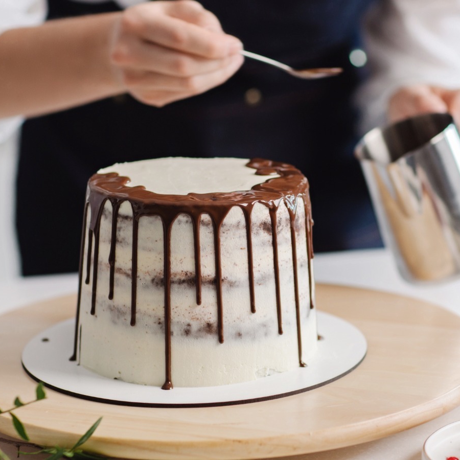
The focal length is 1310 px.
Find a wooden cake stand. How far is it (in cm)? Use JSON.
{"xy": [276, 427], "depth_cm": 80.7}
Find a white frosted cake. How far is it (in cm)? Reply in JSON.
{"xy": [194, 271], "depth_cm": 87.7}
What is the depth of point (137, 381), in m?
0.890
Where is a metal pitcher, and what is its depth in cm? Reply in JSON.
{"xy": [428, 199], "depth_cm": 102.4}
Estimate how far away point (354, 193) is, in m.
1.393
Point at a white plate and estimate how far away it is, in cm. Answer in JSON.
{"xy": [270, 387], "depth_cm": 87.4}
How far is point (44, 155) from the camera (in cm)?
136.8
